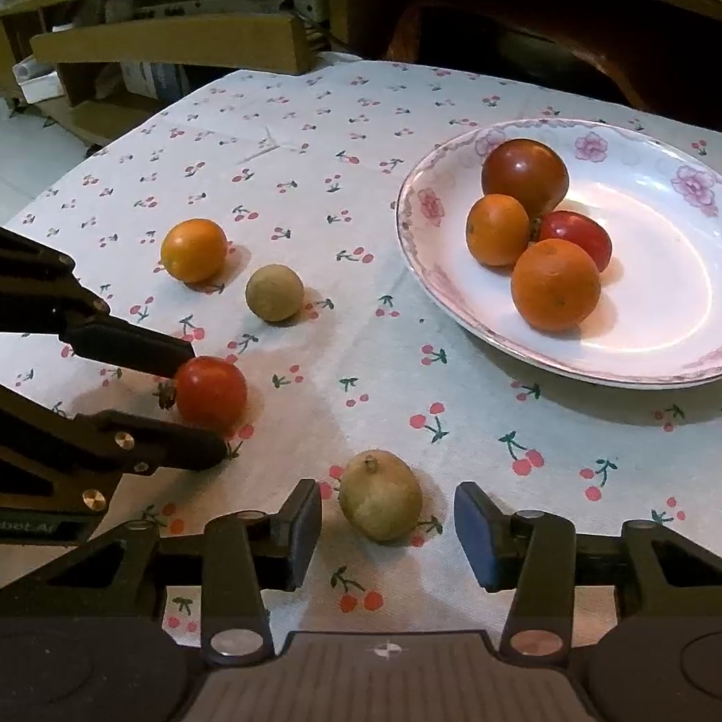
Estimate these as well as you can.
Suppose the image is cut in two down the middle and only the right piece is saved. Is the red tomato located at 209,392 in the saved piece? no
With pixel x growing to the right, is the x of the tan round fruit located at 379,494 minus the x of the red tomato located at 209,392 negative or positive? positive
